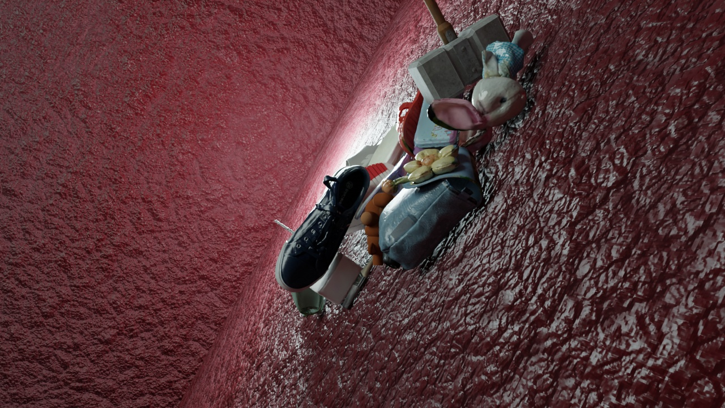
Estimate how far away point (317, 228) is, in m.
0.96
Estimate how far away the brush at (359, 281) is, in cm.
100.9
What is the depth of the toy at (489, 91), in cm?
76.9
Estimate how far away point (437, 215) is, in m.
0.70
